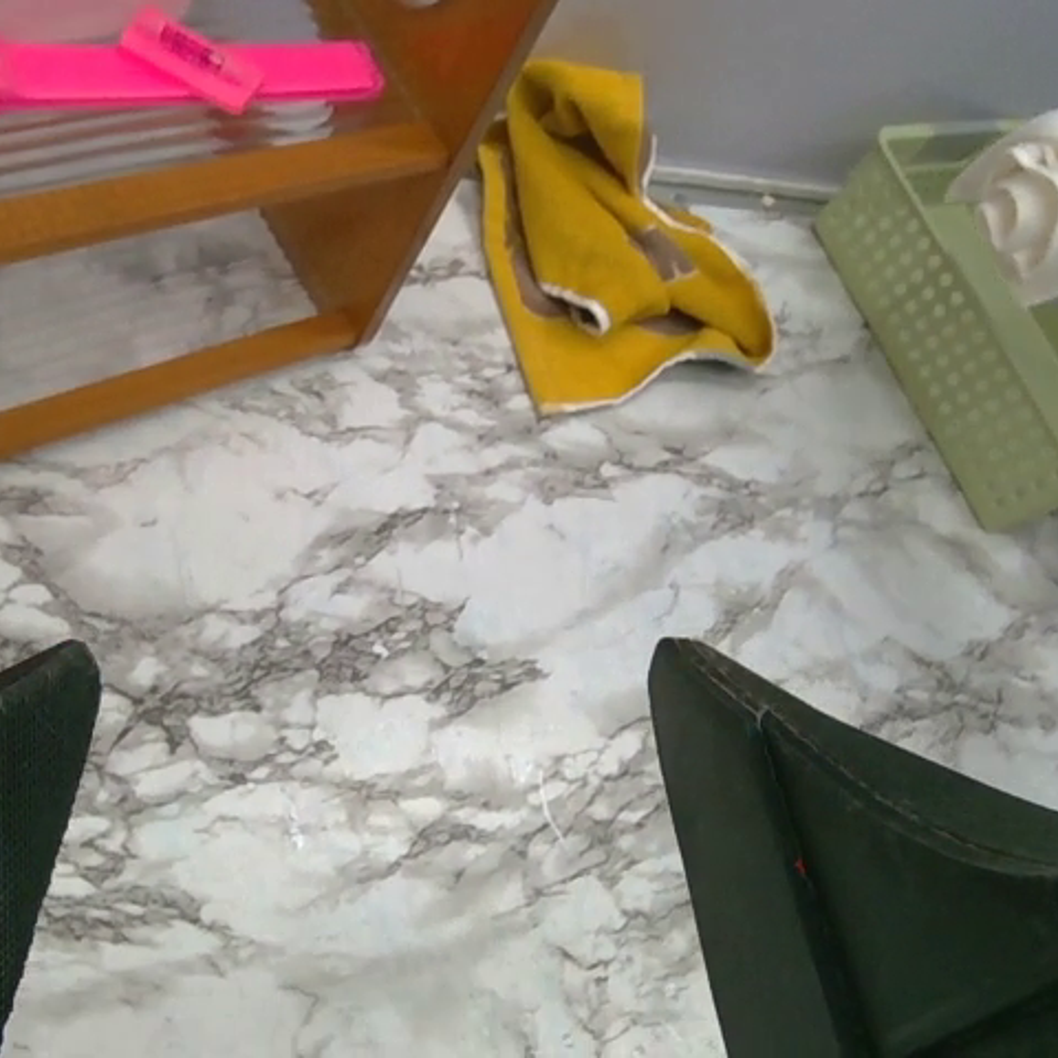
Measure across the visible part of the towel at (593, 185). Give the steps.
Real size ≈ 19.5 cm
Opposite edges: (552, 60), (656, 374)
Size in pixels = √((656 − 552)² + (374 − 60)²) = 331 px
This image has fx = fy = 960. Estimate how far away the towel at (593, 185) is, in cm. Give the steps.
Depth = focal length × real size / size in pixels = 960 × 19.5 / 331 = 56.6 cm
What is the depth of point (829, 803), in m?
0.088
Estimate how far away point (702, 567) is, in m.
0.564
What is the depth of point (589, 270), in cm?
57.6
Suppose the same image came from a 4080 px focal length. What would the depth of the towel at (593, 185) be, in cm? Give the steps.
Depth = focal length × real size / size in pixels = 4080 × 19.5 / 331 = 240.4 cm
